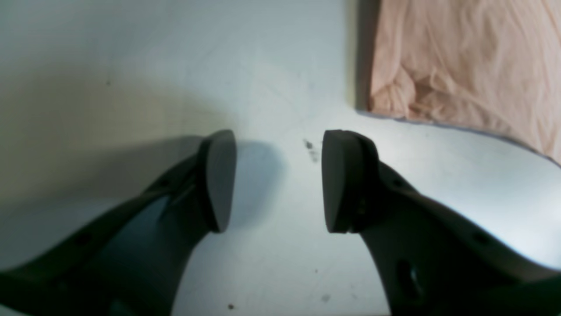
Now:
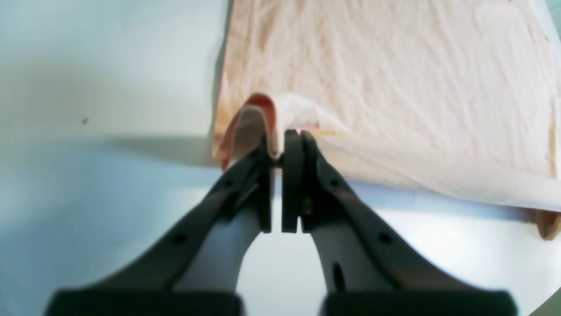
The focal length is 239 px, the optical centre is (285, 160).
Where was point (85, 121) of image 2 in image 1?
out of view
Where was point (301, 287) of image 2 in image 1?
[402, 160]
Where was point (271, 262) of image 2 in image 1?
[377, 126]
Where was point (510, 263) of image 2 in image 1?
out of view
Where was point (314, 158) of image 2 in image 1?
on the gripper
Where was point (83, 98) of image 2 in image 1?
out of view
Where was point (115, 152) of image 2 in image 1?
out of view
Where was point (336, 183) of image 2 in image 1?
on the gripper
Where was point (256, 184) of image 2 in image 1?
on the gripper
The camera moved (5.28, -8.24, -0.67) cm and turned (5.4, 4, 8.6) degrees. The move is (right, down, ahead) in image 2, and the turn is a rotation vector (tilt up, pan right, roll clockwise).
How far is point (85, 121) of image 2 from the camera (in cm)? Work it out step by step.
Match in image 1: out of view, so can't triangulate
Depth ≈ 14.3 cm
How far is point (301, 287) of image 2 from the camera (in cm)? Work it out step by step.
Match in image 1: (402, 160)
Lens distortion: small
With the camera's turn undone = (402, 160) rotated by (-5.4, -4, -8.6) degrees = (383, 166)
Shift in y = 166 − 287 = -121 px
Pixels from centre = 166 − 160 = 6 px
Depth = (focal length × move down − pixels from centre × move ahead) ÷ shift = (239 × (-8.24) − 6 × (-0.67)) ÷ (-121) = (-1969.36 − (-4.02)) ÷ (-121) = -1965.34 ÷ (-121) = 16.2 cm
